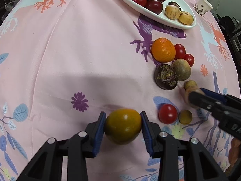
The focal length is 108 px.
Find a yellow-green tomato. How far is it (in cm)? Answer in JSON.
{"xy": [122, 126], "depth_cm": 9.5}
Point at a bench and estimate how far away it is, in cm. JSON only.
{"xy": [70, 54], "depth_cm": 15.1}
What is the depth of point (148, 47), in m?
0.186
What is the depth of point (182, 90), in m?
0.185
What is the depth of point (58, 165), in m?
0.051
